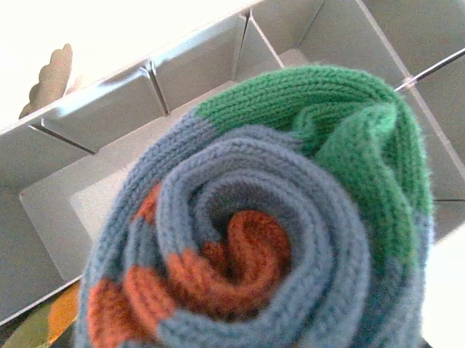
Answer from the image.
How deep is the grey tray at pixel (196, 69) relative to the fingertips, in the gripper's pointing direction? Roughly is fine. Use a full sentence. For the fingertips to be even with the grey tray at pixel (196, 69), the arm must advance 12 cm.
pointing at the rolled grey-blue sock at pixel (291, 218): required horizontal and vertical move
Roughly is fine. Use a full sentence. The gripper is lined up with the rolled grey-blue sock at pixel (291, 218) once it moves 1 cm to the right and 4 cm up.
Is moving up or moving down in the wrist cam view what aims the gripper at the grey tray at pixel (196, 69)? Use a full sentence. The gripper, to aim squarely at the grey tray at pixel (196, 69), must move in the image up.
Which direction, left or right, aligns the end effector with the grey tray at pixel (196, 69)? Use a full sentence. The lateral correction needed for the grey tray at pixel (196, 69) is to the left.
